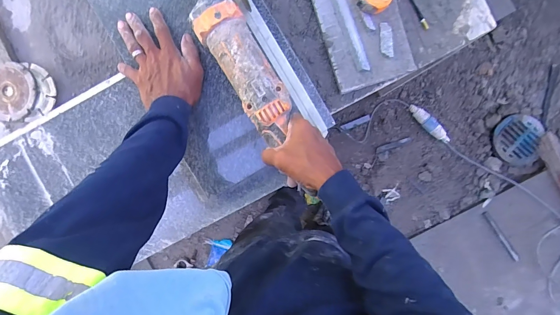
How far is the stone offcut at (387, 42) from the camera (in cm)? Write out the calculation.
Edge pixels: (385, 22), (387, 56)
Real span: about 5.7 cm
Span in the image = sqrt((387 - 385)^2 + (56 - 22)^2) = 34 px
Focal length: about 320 px
Distance from the camera = focal length * real span / span in the image = 320 * 5.7 / 34 = 53.6 cm
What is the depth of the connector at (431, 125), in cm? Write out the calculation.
Edge pixels: (410, 104), (448, 142)
Real span: about 20.6 cm
Span in the image = sqrt((448 - 410)^2 + (142 - 104)^2) = 54 px
Distance from the camera = focal length * real span / span in the image = 320 * 20.6 / 54 = 122.1 cm
